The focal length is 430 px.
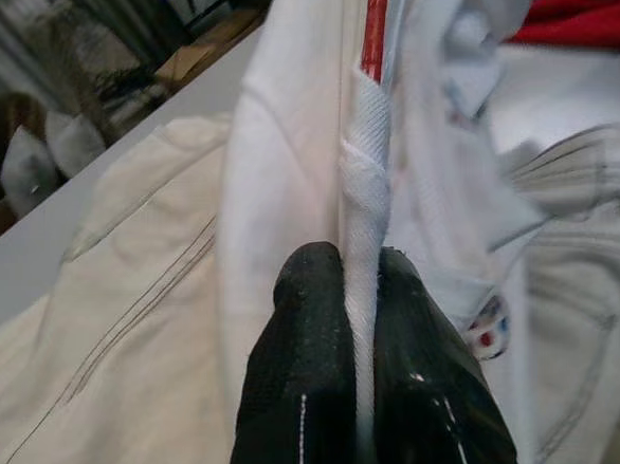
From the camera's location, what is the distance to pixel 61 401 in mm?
217

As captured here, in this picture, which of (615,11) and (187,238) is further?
(615,11)

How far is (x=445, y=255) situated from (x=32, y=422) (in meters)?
0.22

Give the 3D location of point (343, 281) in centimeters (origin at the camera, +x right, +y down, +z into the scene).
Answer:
(0.6, 0.8, 7.3)

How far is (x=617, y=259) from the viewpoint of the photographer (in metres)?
0.22

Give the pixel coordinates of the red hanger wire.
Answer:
(374, 23)

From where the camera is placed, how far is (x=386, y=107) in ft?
0.26

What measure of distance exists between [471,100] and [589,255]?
0.352ft

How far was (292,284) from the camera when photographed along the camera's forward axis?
73mm

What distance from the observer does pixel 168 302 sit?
24.6cm

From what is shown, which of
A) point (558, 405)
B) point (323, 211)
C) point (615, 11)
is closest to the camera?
point (323, 211)

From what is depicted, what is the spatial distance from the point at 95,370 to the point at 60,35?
1425 mm

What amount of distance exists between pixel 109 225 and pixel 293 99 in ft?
0.73

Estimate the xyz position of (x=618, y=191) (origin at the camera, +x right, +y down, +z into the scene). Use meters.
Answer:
(0.161, -0.021, 0.221)

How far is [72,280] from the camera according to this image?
10.83 inches

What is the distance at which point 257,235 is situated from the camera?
0.12 m

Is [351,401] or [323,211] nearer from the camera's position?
[351,401]

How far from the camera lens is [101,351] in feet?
0.76
